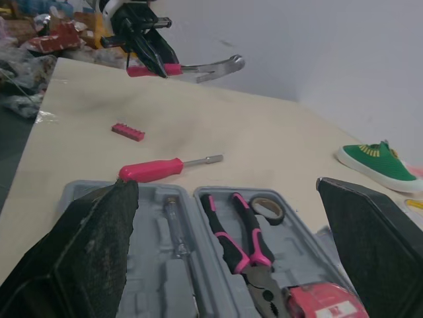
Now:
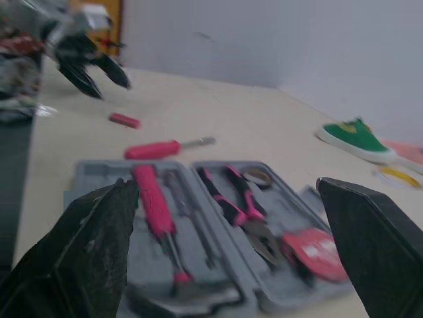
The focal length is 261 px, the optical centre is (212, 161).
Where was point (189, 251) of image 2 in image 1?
[178, 306]
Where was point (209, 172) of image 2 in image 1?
[214, 200]
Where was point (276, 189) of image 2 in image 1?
[288, 225]
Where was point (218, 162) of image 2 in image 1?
[225, 188]
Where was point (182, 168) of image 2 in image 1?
[183, 194]
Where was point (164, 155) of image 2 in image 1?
[165, 175]
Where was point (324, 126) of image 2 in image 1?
[345, 147]
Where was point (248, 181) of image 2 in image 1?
[256, 214]
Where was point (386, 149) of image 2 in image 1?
[414, 177]
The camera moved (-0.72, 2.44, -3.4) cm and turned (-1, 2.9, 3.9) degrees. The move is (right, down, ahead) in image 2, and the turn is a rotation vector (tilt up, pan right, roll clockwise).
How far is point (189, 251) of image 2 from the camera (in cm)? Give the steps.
Match in image 1: (178, 306)
Lens distortion: small
Without the rotation = (178, 306) rotated by (1, -2.9, -3.9) degrees = (175, 303)
Shift in y = 303 − 251 = 52 px
Pixels from centre = 303 − 161 = 142 px
Depth = (focal length × move down − pixels from centre × move ahead) ÷ shift = (261 × 2.44 − 142 × (-3.4)) ÷ 52 = (636.84 − (-482.8)) ÷ 52 = 1119.64 ÷ 52 = 21.5 cm
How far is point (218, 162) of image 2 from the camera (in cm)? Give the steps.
Match in image 1: (225, 188)
Lens distortion: small
Without the rotation = (225, 188) rotated by (1, -2.9, -3.9) degrees = (213, 183)
Shift in y = 183 − 162 = 21 px
Pixels from centre = 183 − 161 = 22 px
Depth = (focal length × move down − pixels from centre × move ahead) ÷ shift = (261 × 2.44 − 22 × (-3.4)) ÷ 21 = (636.84 − (-74.8)) ÷ 21 = 711.64 ÷ 21 = 33.9 cm
